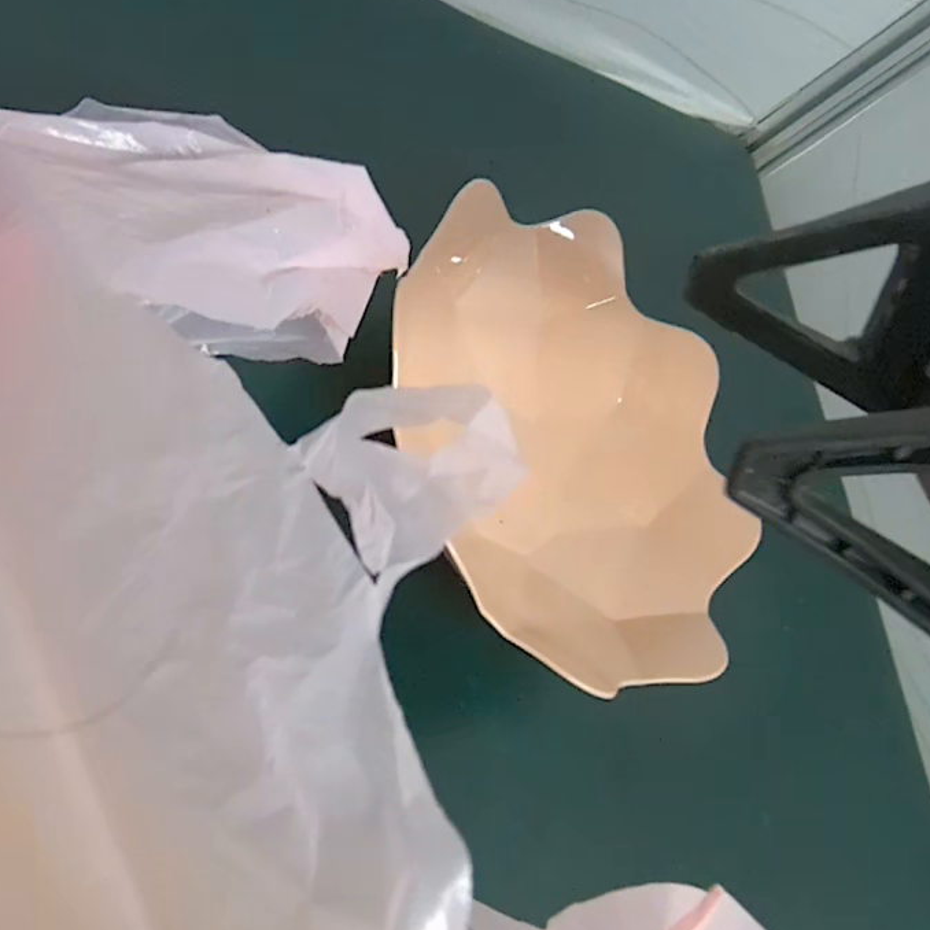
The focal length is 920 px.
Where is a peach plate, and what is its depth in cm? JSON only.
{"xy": [611, 545], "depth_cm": 51.7}
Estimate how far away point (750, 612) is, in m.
0.590
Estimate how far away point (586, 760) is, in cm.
47.5
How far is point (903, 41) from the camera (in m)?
0.686
